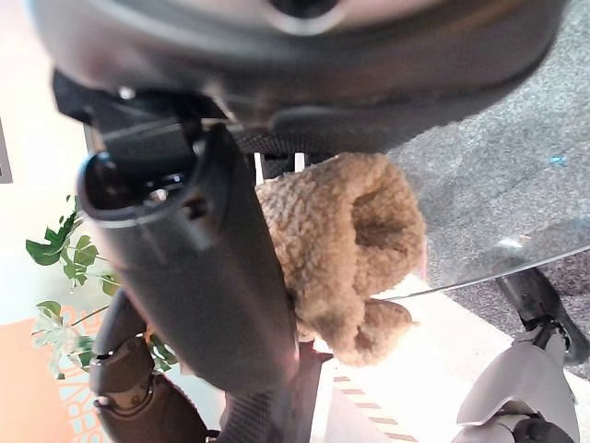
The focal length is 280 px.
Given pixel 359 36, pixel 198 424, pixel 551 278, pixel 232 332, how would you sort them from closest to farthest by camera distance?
1. pixel 359 36
2. pixel 232 332
3. pixel 198 424
4. pixel 551 278

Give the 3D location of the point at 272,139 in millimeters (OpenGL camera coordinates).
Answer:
(-6, 25, -76)

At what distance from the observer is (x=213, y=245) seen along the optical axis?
6.4 cm

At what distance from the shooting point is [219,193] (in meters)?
0.06

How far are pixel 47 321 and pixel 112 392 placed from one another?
3.780 feet

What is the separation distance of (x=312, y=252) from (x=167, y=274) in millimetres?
42

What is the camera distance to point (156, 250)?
0.06 meters

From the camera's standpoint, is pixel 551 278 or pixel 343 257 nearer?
pixel 343 257

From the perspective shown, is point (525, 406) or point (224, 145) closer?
point (224, 145)

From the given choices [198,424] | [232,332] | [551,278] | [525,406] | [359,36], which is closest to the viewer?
[359,36]

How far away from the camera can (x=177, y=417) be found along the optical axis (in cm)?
17.5

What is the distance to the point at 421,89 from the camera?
0.171ft

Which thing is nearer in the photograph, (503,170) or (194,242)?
(194,242)

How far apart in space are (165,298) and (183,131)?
0.04 meters

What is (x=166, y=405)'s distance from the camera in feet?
0.57

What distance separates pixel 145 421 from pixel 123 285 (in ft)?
0.49

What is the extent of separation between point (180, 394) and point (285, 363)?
0.429 feet

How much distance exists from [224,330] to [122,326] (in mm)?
127

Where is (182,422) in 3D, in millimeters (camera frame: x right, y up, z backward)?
(-72, -123, -177)

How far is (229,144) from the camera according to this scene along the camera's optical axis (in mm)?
65

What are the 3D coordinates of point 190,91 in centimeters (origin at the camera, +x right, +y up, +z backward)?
(-2.1, 2.8, -5.5)

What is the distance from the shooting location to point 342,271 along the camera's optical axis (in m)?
0.09

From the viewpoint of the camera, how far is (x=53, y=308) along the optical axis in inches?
38.51
